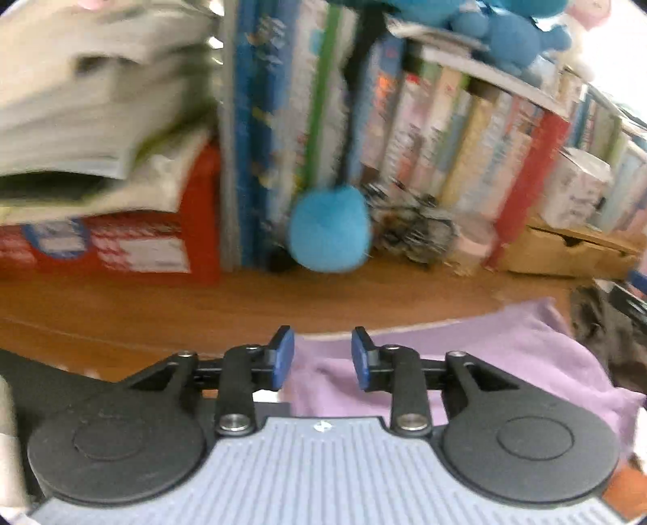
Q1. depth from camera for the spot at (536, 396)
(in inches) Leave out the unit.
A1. 2.4

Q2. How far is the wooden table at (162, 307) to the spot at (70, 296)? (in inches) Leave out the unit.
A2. 4.6

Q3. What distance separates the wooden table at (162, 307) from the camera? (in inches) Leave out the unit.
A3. 10.0

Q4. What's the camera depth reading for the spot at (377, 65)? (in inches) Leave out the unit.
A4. 8.7

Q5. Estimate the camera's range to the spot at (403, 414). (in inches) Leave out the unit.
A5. 2.5

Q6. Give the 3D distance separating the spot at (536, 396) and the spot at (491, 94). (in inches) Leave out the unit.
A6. 12.3

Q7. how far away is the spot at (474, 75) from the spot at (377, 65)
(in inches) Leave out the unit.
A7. 4.1

